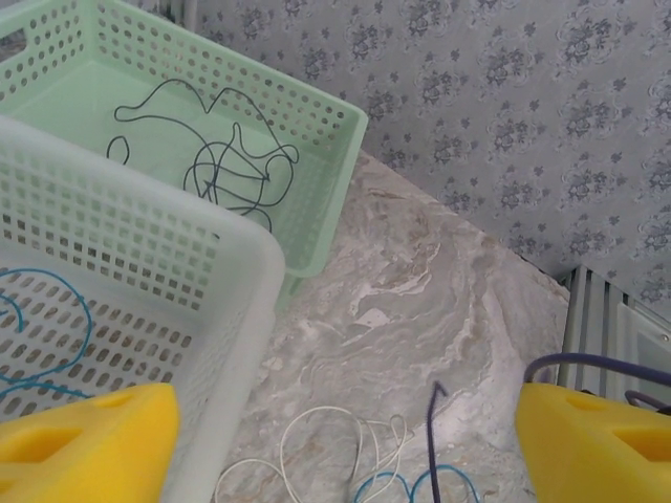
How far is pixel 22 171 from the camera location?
0.885ft

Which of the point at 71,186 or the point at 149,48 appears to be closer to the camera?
the point at 71,186

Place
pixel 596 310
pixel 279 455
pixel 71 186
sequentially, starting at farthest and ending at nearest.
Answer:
pixel 596 310 > pixel 279 455 > pixel 71 186

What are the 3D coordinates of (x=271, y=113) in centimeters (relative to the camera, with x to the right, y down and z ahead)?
(-8.1, -16.2, 48.0)

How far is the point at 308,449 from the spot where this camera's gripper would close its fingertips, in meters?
0.242

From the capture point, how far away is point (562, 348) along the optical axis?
46.8 cm

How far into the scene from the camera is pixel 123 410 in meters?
0.076

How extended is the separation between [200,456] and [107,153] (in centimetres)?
32.9

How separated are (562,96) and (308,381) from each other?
1.415ft

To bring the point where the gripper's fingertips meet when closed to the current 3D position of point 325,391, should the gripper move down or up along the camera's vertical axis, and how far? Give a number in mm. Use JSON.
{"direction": "down", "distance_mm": 80}

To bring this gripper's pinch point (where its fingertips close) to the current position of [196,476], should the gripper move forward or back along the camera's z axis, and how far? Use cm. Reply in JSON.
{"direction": "forward", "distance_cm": 8.9}

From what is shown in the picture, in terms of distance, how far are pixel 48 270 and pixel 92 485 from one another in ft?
1.003

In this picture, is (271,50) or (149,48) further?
(271,50)

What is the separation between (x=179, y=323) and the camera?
1.056ft

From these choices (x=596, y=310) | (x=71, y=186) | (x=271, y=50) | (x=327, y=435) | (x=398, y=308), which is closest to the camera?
(x=71, y=186)

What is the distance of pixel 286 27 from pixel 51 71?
0.311 metres

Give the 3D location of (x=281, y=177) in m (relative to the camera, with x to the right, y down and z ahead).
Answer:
(-0.067, -0.084, 0.466)

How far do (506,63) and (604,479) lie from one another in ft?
1.710

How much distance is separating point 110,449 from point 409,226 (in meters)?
0.453

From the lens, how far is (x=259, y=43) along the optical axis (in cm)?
62.6

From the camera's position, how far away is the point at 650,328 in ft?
1.796

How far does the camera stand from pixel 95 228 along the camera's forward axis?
11.39 inches

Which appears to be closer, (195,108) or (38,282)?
(38,282)

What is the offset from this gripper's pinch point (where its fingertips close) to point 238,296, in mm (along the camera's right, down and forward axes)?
(-72, -5, 191)

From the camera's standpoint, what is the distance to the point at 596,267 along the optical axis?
1.895ft

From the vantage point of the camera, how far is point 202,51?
1.452ft

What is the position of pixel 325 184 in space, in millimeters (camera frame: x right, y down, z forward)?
(-17, -76, 463)
